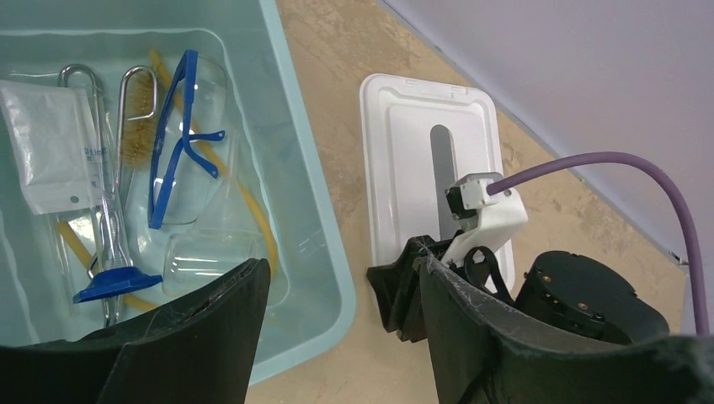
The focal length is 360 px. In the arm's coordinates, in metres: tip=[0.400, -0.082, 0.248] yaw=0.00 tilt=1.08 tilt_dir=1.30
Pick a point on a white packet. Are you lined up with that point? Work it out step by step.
White packet: pixel (45, 111)
Where the gripper would land, going straight down: (247, 270)
Gap right in the image ≈ -0.161 m
Gap up in the image ≈ 0.118 m
Image right, in the arm's axes = (cos(yaw), sin(yaw)) = (cos(0.00), sin(0.00)) = (1.000, 0.000)
Image up, in the arm's axes = (-sin(yaw), cos(yaw)) = (0.000, 1.000)
Move = gap right × image right + gap up × image up = -0.161 × (1.000, 0.000) + 0.118 × (0.000, 1.000) = (-0.161, 0.118) m
New position = tip + move = (0.400, -0.082) + (-0.161, 0.118) = (0.239, 0.036) m
Distance to move = √((-0.161)² + 0.118²) = 0.200 m
Lined up (within 0.02 m)? 0.200 ≥ 0.02, so no
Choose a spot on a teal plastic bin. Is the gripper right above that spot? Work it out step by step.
Teal plastic bin: pixel (100, 34)
Where the gripper would land, going straight down: (247, 270)
Gap right in the image ≈ -0.132 m
Gap up in the image ≈ 0.185 m
Image right, in the arm's axes = (cos(yaw), sin(yaw)) = (cos(0.00), sin(0.00)) = (1.000, 0.000)
Image up, in the arm's axes = (-sin(yaw), cos(yaw)) = (0.000, 1.000)
Move = gap right × image right + gap up × image up = -0.132 × (1.000, 0.000) + 0.185 × (0.000, 1.000) = (-0.132, 0.185) m
New position = tip + move = (0.400, -0.082) + (-0.132, 0.185) = (0.268, 0.103) m
Distance to move = √((-0.132)² + 0.185²) = 0.227 m
Lined up (within 0.02 m)? 0.227 ≥ 0.02, so no
